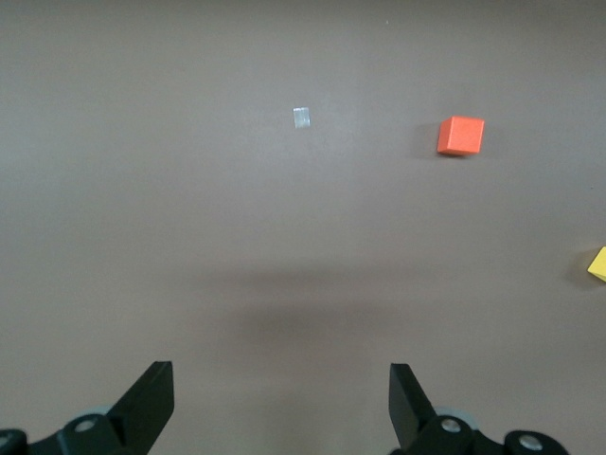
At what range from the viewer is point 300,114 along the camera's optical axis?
0.583m

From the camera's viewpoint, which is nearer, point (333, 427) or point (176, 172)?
point (176, 172)

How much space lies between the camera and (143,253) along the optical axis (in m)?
0.616

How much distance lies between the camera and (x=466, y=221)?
1.978 ft

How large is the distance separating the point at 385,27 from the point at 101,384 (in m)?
0.767

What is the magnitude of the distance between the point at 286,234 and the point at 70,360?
44.5cm

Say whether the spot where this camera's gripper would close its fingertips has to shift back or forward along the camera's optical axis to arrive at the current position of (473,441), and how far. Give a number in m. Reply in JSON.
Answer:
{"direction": "back", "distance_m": 0.064}

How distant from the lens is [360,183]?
597 millimetres

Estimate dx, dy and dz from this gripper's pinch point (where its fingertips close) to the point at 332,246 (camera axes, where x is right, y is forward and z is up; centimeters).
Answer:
(5.5, 44.7, 3.7)

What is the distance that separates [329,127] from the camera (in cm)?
58.5

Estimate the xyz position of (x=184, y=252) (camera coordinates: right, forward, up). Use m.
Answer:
(-0.204, 0.615, -0.035)

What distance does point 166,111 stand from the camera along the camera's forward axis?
1.917 feet

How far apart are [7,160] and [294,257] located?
0.497 meters

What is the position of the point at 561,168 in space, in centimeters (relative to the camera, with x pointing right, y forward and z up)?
(41.3, 58.9, 10.3)

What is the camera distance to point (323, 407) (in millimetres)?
649

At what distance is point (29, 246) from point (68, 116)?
0.756 feet

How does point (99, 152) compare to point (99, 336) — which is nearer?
point (99, 152)

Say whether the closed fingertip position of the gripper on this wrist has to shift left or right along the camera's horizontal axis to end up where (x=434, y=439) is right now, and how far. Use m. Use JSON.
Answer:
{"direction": "right", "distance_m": 0.045}

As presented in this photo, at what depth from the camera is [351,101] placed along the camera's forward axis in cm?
58.0

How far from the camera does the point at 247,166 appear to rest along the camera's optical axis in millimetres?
595

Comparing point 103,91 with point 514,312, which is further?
point 514,312

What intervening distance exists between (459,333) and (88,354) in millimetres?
649

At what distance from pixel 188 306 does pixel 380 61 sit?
509 mm

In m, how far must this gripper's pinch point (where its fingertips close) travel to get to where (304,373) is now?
0.511

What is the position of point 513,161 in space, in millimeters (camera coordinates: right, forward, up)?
(336, 589, 113)
